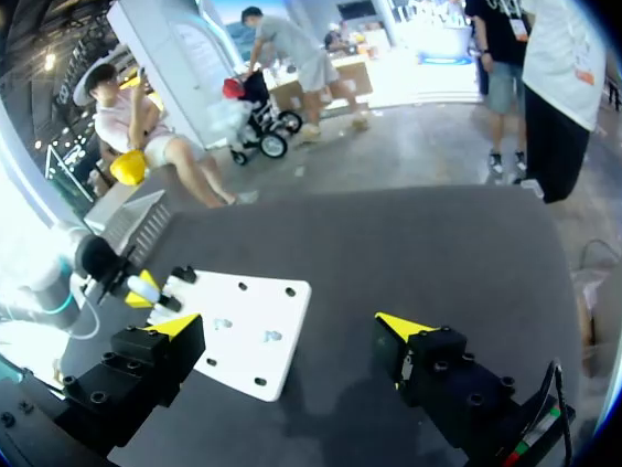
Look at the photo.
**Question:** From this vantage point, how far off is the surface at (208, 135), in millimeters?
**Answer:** Approximately 3194mm.

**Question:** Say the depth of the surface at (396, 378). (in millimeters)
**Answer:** Approximately 76mm.

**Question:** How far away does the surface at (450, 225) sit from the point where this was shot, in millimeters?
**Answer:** Approximately 280mm.

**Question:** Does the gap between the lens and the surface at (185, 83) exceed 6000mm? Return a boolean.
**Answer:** False

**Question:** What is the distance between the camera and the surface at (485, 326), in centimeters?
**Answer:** Approximately 18.2cm.

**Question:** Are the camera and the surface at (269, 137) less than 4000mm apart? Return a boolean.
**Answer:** True

